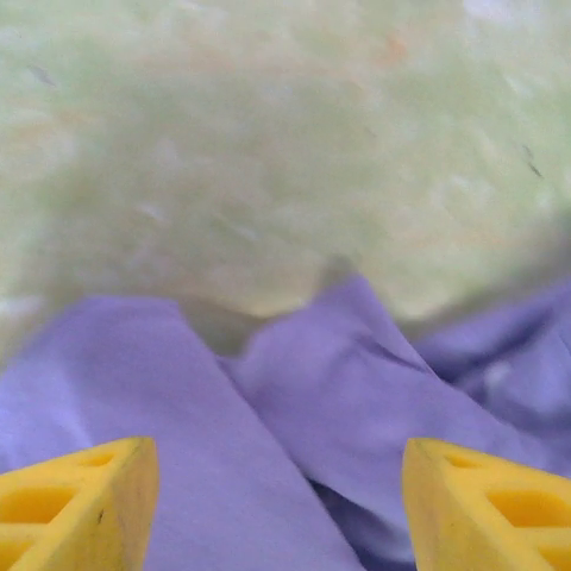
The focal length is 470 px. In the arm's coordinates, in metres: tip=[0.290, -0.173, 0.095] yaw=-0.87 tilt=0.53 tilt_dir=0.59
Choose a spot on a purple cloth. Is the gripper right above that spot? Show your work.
Purple cloth: at (282, 437)
Where the gripper would land: (266, 371)
Error right in the picture ≈ 0.005 m
Error up in the picture ≈ -0.023 m
Picture right, in the arm's axes = (cos(yaw), sin(yaw)) = (cos(-0.87), sin(-0.87)) = (0.645, -0.764)
Picture up, in the arm's axes = (-sin(yaw), cos(yaw)) = (0.764, 0.645)
Move = error right × picture right + error up × picture up = 0.005 × (0.645, -0.764) + (-0.023) × (0.764, 0.645) = (-0.014, -0.019) m
Goal = tip + move = (0.290, -0.173) + (-0.014, -0.019) = (0.276, -0.192) m
Length of the move = √((-0.014)² + (-0.019)²) = 0.024 m
Lined up (within 0.02 m)? 0.024 ≥ 0.02, so no
